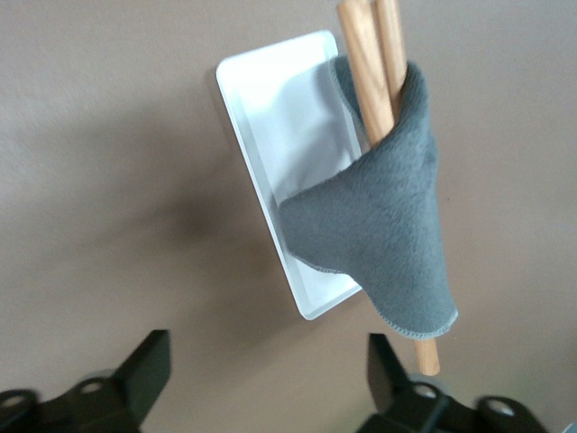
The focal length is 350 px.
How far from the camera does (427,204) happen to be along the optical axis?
197 mm

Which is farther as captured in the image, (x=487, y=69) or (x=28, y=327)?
(x=487, y=69)

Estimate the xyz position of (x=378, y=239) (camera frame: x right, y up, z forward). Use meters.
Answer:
(0.052, -0.012, 0.211)

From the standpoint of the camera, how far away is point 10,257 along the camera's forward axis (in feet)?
0.73

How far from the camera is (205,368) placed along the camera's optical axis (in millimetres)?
303

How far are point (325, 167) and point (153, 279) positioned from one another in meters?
0.17

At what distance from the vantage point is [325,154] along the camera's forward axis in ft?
1.01

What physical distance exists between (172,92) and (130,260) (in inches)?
4.93

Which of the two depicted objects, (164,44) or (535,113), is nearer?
(164,44)

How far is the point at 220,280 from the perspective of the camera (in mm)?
293

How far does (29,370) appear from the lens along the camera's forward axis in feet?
0.79

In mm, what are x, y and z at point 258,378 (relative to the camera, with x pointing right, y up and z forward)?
(-31, -150, 331)

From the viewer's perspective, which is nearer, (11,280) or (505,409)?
(505,409)

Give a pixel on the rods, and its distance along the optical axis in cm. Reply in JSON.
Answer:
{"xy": [362, 63], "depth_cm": 16.8}

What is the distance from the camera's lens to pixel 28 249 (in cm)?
22.5

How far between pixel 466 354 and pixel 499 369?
0.10m

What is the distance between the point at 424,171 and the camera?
189mm

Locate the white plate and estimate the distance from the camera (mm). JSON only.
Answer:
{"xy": [270, 99], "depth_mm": 275}

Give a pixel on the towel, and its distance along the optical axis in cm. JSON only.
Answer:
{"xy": [378, 225], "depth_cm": 20.6}

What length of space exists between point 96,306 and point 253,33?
23.3cm
